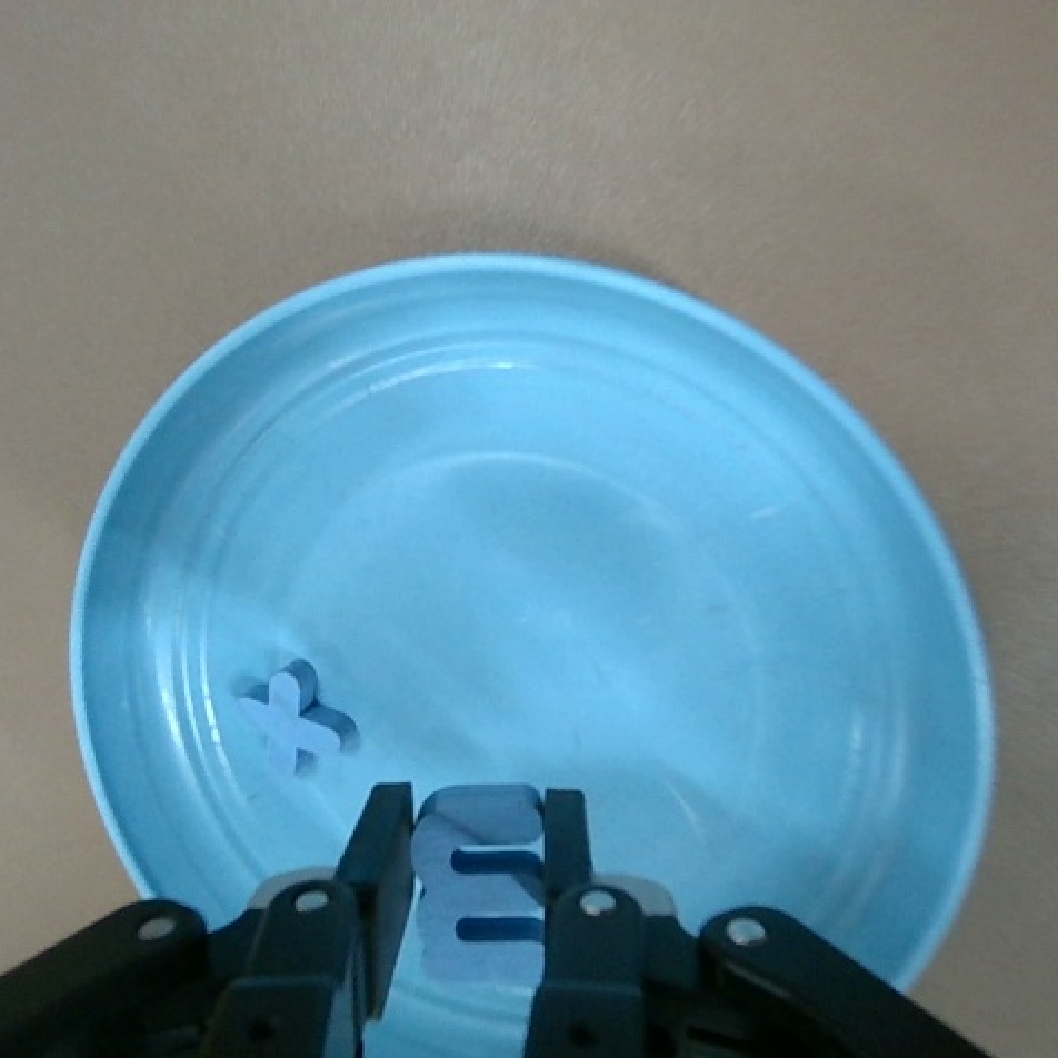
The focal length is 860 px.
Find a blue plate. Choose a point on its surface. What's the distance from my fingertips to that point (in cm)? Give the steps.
Where the fingertips would meet: pixel (475, 868), depth ≈ 16.4 cm
Blue plate: pixel (570, 534), depth ≈ 19.1 cm
Ahead = object depth - fingertip depth = 19.1 - 16.4 = 2.7 cm
Right of the fingertips ≈ 1.9 cm
Down from the fingertips ≈ -6.4 cm
Total distance = sqrt(ahead^2 + right^2 + down^2) = sqrt(2.7^2 + 1.9^2 + (-6.4)^2) = 7.2 cm
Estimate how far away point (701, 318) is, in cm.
15.8
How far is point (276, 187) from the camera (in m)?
0.19
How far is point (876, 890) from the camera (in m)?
0.18
